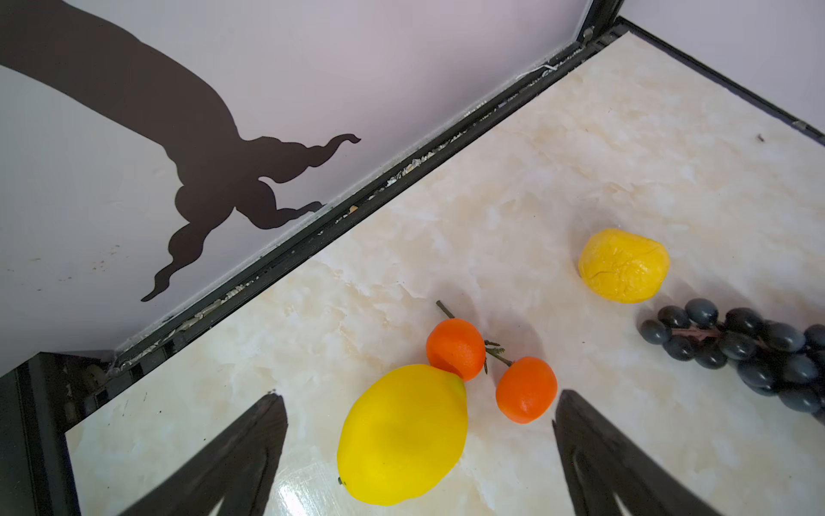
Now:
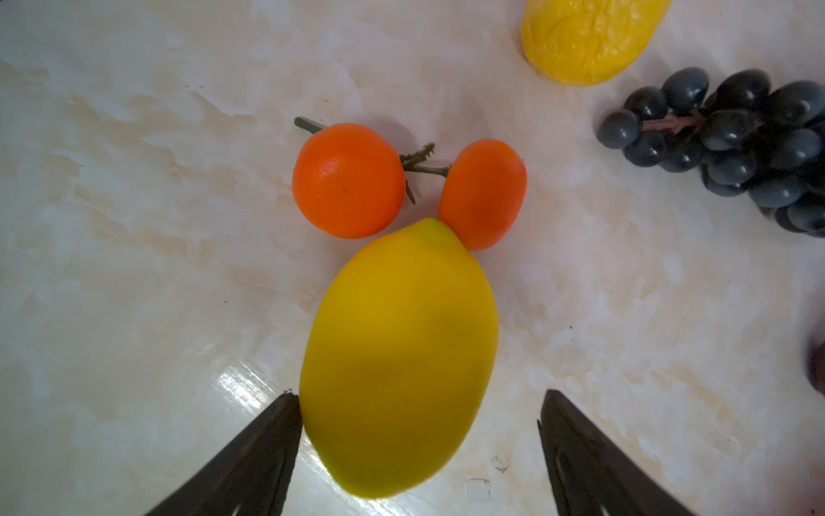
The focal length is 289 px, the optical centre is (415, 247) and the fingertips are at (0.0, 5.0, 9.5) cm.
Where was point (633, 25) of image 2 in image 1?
[645, 281]
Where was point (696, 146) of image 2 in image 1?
[718, 353]
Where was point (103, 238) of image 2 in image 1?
[347, 353]
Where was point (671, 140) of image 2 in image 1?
[698, 345]
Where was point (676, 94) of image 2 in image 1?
[694, 314]
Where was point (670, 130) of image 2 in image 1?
[695, 337]
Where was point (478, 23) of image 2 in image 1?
[552, 257]
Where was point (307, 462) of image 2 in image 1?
out of view
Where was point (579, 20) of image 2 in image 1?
[611, 274]
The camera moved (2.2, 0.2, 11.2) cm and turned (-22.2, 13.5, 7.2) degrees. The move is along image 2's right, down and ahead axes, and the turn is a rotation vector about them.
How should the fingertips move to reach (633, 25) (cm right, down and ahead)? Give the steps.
In image 1: (645, 281)
Lens distortion: small, but non-square pixels can throw off triangulation
Estimated depth ≈ 11.4 cm
Right of the camera ≈ 8.6 cm
Down from the camera ≈ -8.2 cm
From the fingertips = (right, down, depth) − fingertips = (8.6, -8.2, 11.4) − (0.0, 5.0, 9.5) = (8.6, -13.2, 1.9) cm
Between the fingers? no
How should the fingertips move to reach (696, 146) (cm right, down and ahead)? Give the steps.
In image 1: (718, 353)
Lens distortion: small
Without the rotation = (718, 353) rotated by (22.2, -13.5, -7.2) degrees = (597, 202)
Shift in x = 597 − 696 = -99 px
Pixels from centre = 597 − 415 = 182 px
Depth = (focal length × move right − pixels from centre × move ahead) / shift = (289 × 2.2 − 182 × 11.2) / (-99) = (635.8 − 2038.4) / (-99) = -1402.6 / (-99) = 14.2 cm
Right of the camera ≈ 13.8 cm
Down from the camera ≈ -4.6 cm
From the fingertips = (right, down, depth) − fingertips = (13.8, -4.6, 14.2) − (0.0, 5.0, 9.5) = (13.8, -9.6, 4.7) cm
Between the fingers? no
